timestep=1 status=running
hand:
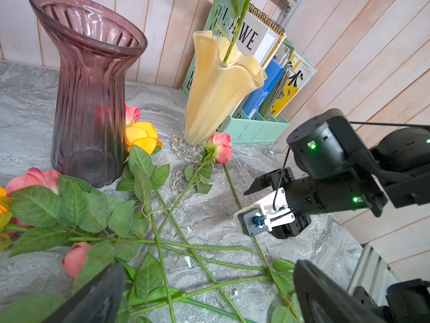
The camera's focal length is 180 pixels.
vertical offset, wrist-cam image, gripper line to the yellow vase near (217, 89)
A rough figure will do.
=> Up 57 mm.
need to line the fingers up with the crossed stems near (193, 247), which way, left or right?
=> Left.
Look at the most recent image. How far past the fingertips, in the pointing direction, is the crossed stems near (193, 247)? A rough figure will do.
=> Around 143 mm.
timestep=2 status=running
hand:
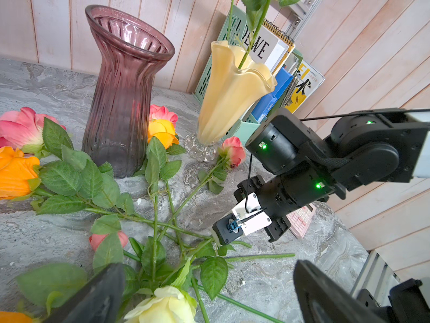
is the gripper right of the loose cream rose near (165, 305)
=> Yes.
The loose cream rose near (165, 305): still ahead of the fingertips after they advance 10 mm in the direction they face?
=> Yes.
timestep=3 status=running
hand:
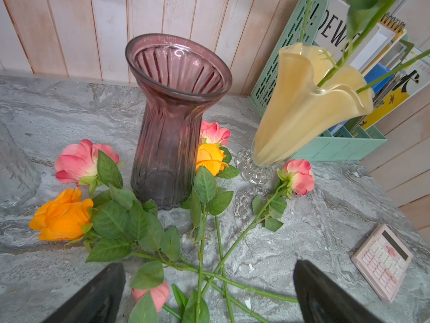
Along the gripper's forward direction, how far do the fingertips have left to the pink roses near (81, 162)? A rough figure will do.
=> Around 174 mm.
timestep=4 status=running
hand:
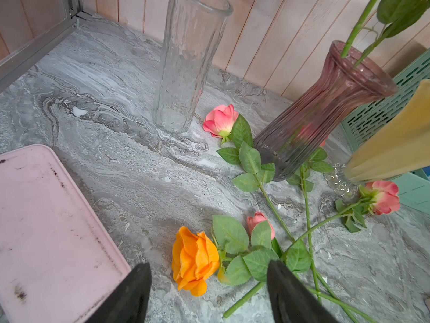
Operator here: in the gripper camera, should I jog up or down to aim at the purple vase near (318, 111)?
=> Up.
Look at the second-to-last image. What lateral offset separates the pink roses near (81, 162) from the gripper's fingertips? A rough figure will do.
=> Left 186 mm.
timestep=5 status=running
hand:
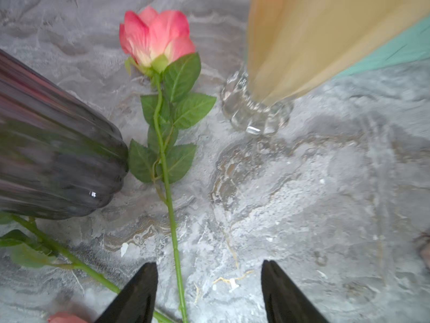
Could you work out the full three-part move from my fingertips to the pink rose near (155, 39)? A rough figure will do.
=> Left 51 mm, up 111 mm, forward 144 mm.
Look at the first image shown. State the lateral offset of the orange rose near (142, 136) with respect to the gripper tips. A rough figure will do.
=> Left 112 mm.
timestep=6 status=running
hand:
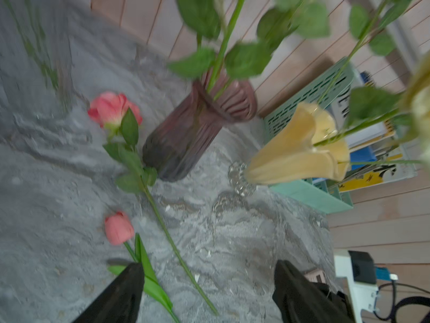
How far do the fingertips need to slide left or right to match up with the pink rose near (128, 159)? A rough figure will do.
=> Left 129 mm.
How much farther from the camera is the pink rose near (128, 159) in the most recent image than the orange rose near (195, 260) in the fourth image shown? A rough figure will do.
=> 94 mm.
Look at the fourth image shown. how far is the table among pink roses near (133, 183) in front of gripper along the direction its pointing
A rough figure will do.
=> Around 165 mm.
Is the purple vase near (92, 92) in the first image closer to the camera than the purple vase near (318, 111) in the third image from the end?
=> Yes.
